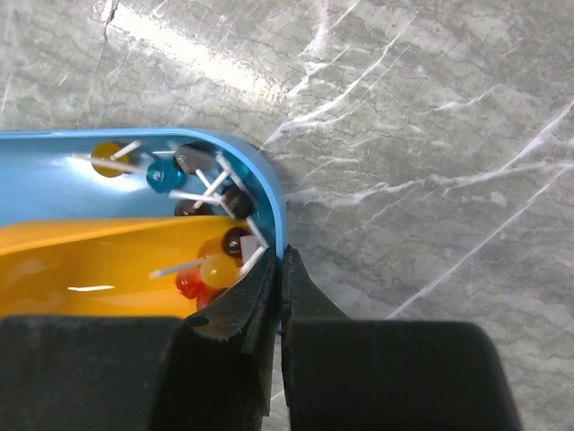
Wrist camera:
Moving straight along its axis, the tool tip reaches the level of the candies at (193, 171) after 3 cm.
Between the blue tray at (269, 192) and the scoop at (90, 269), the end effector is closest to the blue tray.
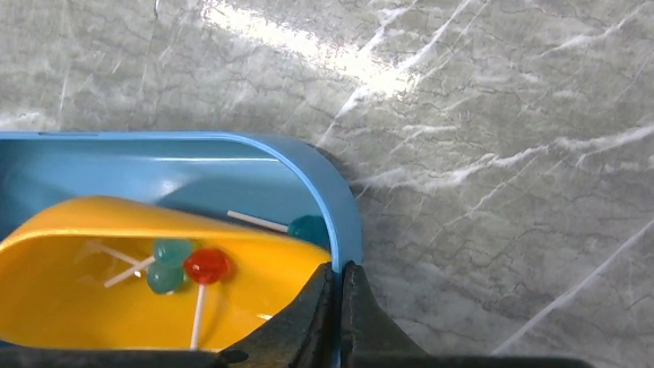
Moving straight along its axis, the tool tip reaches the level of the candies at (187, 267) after 2 cm.
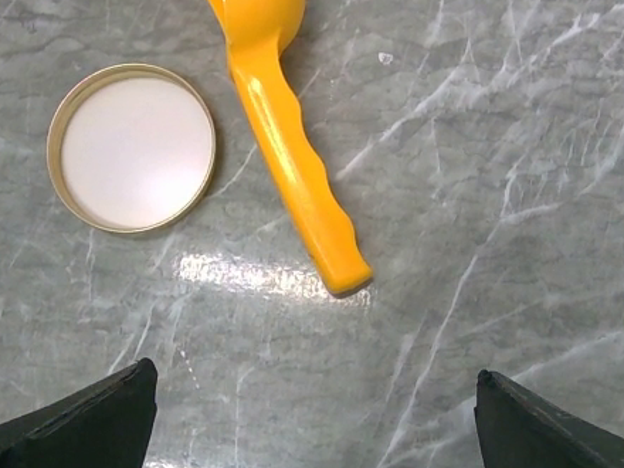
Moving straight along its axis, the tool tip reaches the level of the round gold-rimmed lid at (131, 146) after 16 cm.
